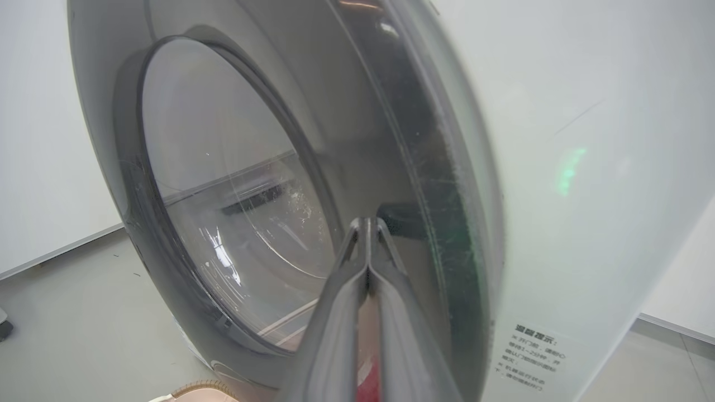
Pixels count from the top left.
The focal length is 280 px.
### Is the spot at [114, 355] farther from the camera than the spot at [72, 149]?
nope

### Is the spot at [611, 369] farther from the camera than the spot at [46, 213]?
nope

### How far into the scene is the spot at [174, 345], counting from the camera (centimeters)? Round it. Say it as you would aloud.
sixty-one centimetres

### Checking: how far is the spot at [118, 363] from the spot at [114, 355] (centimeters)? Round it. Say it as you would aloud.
three centimetres

